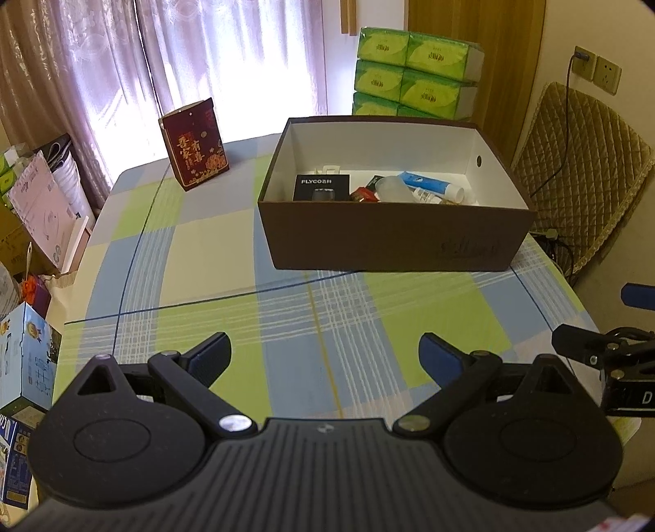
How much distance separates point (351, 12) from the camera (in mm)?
704

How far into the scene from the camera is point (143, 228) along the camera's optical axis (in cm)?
45.6

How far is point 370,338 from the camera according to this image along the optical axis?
32.9 cm

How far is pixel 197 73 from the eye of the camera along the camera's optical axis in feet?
3.38

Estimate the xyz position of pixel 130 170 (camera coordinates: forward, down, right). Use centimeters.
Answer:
(58.7, -21.7, -47.1)

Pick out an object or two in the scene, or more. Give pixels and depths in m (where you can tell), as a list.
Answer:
- blue-and-white tube (430, 186): 0.454 m
- clear bottle (392, 189)
- black box lettered FLYCO (322, 187): 0.400 m
- brown cardboard box (393, 242): 0.340 m
- red gift bag (195, 145): 0.460 m
- checked tablecloth (287, 336): 0.334 m

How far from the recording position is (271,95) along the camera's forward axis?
1.20 m

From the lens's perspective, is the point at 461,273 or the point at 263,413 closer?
the point at 263,413

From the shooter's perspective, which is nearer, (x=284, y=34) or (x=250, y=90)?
(x=284, y=34)

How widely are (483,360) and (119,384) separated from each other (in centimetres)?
10.9

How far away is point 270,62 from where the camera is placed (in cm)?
108.7

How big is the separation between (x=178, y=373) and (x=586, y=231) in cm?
90.2

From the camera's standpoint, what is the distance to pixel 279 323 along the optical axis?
34.5cm

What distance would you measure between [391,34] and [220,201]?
0.47 m

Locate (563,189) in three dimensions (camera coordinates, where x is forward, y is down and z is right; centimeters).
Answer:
(65.4, -20.6, 65.4)

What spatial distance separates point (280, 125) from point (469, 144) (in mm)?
1064

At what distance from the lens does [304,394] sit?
0.29 metres

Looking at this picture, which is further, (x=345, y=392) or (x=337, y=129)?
(x=337, y=129)
